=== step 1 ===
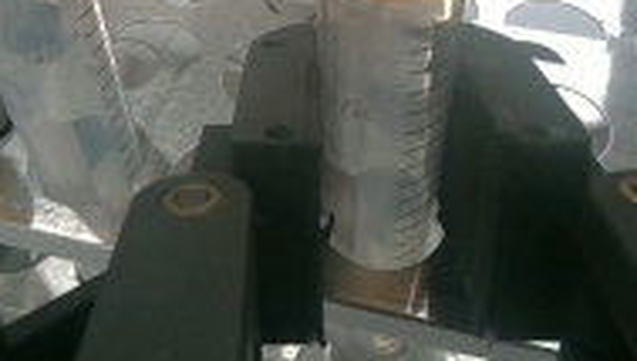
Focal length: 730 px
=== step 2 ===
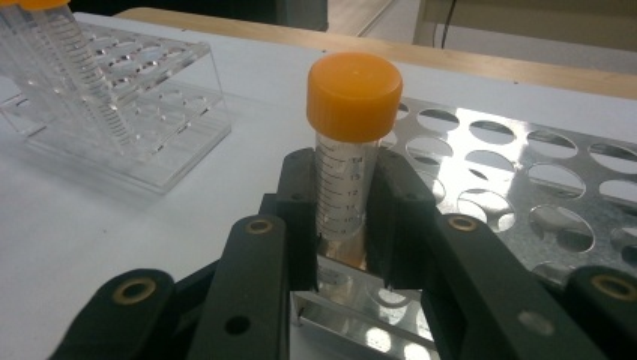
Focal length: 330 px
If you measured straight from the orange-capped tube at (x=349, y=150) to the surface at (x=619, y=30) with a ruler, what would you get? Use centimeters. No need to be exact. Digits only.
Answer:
152
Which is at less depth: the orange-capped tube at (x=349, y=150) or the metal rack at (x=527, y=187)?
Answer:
orange-capped tube
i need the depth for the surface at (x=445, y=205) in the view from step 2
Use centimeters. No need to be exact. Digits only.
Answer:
11
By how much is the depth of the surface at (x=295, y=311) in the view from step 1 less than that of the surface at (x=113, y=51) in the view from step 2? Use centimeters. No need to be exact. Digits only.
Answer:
13
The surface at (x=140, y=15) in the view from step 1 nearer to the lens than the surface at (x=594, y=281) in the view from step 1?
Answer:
no
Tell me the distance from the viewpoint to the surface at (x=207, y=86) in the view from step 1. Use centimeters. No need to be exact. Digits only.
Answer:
12
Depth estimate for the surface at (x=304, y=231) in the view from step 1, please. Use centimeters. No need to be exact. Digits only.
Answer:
8
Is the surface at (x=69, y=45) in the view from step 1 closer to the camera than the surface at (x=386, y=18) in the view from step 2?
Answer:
yes
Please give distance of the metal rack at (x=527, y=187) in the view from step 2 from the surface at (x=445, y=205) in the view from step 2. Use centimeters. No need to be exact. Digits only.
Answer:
4
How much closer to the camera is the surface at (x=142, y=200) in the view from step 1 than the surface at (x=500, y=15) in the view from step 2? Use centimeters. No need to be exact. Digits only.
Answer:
114
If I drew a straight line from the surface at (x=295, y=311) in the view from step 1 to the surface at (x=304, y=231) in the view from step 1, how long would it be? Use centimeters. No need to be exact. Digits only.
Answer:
1
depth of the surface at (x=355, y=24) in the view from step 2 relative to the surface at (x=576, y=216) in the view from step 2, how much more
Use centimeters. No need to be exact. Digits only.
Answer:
213
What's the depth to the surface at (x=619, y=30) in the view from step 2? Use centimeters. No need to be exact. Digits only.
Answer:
110
